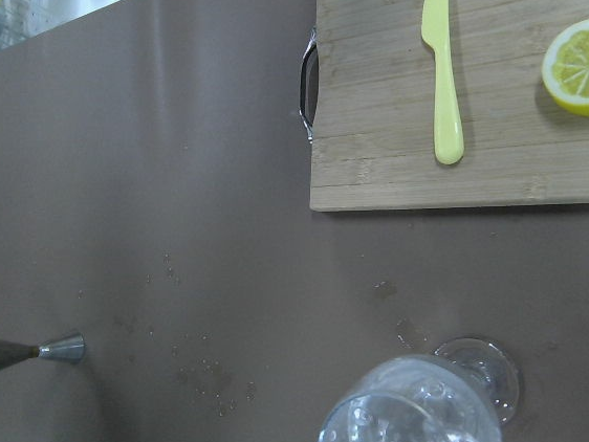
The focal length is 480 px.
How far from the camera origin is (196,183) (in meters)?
0.532

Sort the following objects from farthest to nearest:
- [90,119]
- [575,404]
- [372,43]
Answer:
1. [90,119]
2. [372,43]
3. [575,404]

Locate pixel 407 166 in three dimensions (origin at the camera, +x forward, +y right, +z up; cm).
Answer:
(39.4, 9.2, 4.5)

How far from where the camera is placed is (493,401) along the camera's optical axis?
35.5cm

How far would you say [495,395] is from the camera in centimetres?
35.5

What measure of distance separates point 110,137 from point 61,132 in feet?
0.342

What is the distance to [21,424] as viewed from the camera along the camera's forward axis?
646 mm

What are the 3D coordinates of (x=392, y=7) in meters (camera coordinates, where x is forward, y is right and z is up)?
(0.414, 0.084, 0.183)

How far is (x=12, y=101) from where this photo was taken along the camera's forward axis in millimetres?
740

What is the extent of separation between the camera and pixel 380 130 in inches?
16.08

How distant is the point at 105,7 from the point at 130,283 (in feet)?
1.205

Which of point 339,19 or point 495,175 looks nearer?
point 495,175

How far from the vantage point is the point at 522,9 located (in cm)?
35.9

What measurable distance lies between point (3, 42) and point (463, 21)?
0.792m

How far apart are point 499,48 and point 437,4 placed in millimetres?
65

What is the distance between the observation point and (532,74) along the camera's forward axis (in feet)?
1.151

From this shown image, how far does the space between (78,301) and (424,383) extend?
0.511 metres

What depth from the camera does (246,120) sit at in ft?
1.656

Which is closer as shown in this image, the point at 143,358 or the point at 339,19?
the point at 339,19

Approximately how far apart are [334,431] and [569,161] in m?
0.250

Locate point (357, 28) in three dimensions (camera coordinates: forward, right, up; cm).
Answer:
(43.0, 5.6, 17.1)

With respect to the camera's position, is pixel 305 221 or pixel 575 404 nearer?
pixel 575 404

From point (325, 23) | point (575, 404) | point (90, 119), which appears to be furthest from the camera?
point (90, 119)
